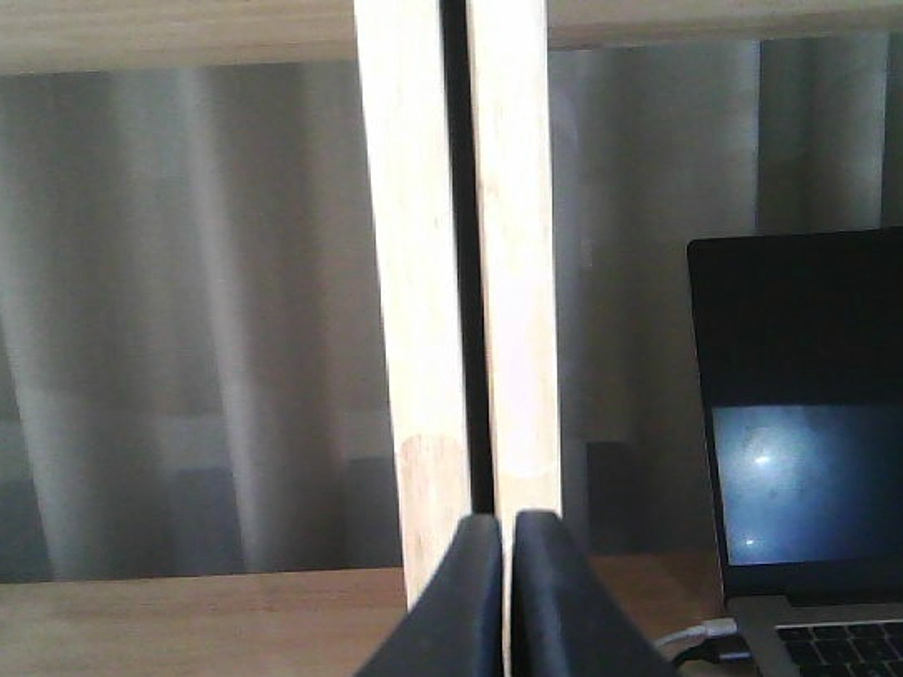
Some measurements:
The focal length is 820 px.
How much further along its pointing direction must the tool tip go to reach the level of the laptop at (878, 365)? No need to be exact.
About 34cm.
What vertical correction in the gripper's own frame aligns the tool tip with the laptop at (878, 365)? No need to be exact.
11cm down.
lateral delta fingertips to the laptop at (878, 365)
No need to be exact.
22cm to the right.
